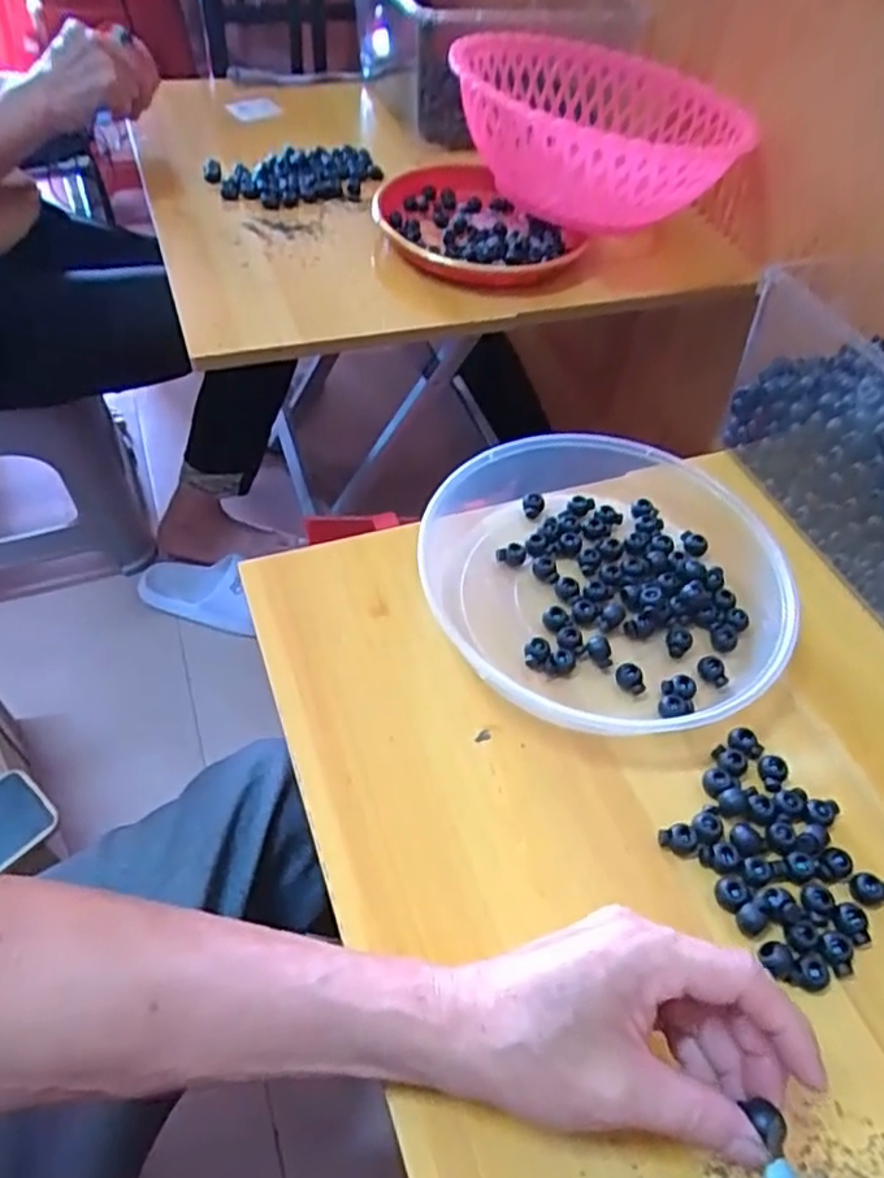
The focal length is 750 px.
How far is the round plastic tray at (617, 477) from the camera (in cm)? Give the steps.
Edges: (420, 585), (795, 585)
Physical size: about 24.0 cm
Size in the image = 795 - 420 = 375 px
Distance = focal length * physical size / size in the image = 750 * 24.0 / 375 = 48.0 cm
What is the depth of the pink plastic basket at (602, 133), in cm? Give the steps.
Edges: (449, 60), (757, 141)
Physical size: about 33.7 cm
Size in the image = sqrt((757 - 449)^2 + (141 - 60)^2) = 318 px
Distance = focal length * physical size / size in the image = 750 * 33.7 / 318 = 79.5 cm
